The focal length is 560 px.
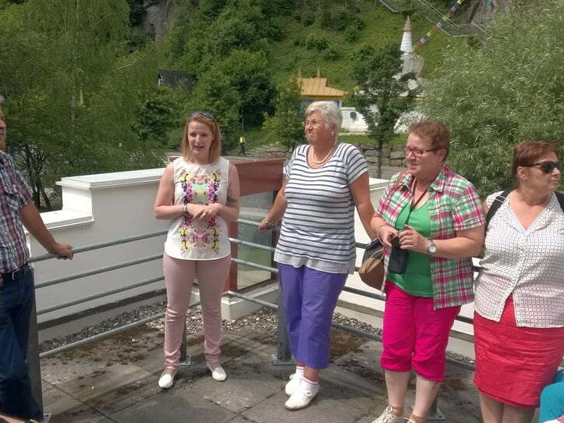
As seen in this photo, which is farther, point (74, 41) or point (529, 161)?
point (74, 41)

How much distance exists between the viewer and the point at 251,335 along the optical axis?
175 inches

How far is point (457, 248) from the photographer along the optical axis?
2601mm

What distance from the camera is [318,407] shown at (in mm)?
3299

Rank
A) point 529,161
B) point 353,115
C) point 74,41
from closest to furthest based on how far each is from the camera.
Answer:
1. point 529,161
2. point 74,41
3. point 353,115

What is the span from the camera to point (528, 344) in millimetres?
2479

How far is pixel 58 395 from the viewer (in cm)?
344

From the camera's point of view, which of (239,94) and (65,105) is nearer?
(65,105)

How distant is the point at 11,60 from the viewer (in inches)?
492

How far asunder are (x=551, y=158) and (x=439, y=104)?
9869mm

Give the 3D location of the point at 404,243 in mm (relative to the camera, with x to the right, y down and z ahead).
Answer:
(564, 146, 2618)

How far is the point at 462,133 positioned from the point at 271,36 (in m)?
50.3

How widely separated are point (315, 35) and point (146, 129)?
30.5 meters

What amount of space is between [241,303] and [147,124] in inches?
1089

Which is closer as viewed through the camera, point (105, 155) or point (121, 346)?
point (121, 346)

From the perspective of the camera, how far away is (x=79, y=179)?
484 cm

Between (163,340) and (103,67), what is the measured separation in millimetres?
15088

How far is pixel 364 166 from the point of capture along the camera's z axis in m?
3.07

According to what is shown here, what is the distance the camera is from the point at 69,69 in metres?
16.6

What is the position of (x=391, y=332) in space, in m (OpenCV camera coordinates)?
(0.56, 0.62, 2.90)

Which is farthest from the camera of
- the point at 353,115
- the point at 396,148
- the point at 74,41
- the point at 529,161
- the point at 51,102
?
the point at 353,115

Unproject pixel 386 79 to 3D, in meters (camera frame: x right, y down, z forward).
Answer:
(4.64, -5.89, 25.23)

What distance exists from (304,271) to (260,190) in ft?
6.85
